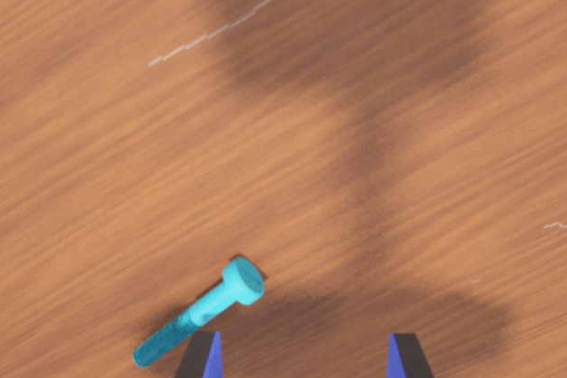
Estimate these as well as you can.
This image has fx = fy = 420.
Prompt: How distant is the bolt from the gripper fingertips?
Response: 3.2 cm

Prompt: Robot, how far forward along the approach axis is pixel column 124, row 170 from your fingertips?
Response: 1.3 cm

Prompt: Pixel column 101, row 72: how far in front of the fingers, along the direction the hand points?
Response: 1.0 cm

